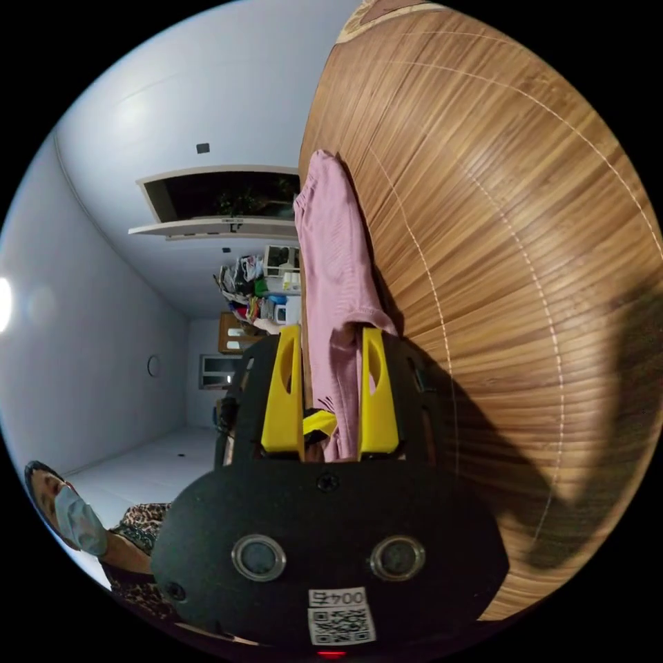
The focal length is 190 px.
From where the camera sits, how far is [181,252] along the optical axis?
2290 mm

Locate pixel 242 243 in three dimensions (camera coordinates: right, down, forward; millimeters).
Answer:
(-1329, -1354, 2453)

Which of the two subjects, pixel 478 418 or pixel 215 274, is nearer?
pixel 478 418

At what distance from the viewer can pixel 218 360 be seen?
4761mm

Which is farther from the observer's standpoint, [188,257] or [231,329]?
[231,329]

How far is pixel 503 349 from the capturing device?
81 mm

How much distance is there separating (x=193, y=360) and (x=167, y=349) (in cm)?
100.4

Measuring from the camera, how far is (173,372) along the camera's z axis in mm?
3808

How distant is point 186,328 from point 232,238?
12.233 feet

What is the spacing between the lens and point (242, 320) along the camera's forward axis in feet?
12.005

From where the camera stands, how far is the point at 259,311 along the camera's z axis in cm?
285.4

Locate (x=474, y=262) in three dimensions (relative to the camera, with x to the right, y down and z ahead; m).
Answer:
(0.088, -0.046, 0.095)

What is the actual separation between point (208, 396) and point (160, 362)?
1.635 meters

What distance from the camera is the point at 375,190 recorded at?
19.9 centimetres

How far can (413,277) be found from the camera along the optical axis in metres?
0.154

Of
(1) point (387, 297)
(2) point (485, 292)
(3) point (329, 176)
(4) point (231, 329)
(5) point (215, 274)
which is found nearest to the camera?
(2) point (485, 292)

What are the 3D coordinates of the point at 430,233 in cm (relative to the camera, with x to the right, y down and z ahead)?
(7.7, -8.1, 12.8)

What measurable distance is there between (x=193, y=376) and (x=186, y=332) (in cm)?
127.1

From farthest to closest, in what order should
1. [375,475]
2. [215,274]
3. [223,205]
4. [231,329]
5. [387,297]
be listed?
1. [231,329]
2. [215,274]
3. [223,205]
4. [387,297]
5. [375,475]

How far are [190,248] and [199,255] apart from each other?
21.1cm

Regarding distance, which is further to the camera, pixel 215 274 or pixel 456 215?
pixel 215 274

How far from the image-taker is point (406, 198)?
0.149 metres

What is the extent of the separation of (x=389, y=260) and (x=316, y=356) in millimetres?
280
